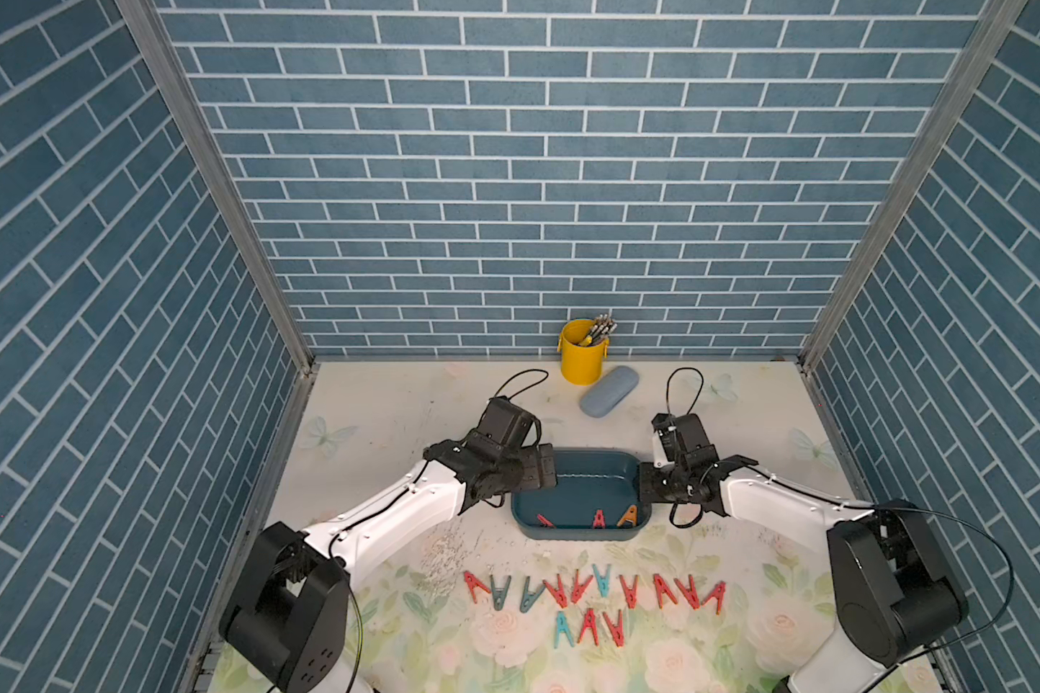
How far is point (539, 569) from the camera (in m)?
0.913
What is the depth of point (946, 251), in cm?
86.2
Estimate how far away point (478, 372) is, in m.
1.210
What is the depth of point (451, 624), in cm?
85.4
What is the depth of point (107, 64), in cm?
69.6
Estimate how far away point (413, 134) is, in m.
0.874
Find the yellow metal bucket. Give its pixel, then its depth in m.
(582, 359), 1.142 m
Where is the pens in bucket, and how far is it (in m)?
(603, 326), 1.059 m
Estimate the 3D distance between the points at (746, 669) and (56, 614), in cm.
92.0
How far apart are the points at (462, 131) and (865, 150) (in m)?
0.687
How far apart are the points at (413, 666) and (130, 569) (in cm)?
41.8
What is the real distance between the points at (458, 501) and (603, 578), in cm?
40.8
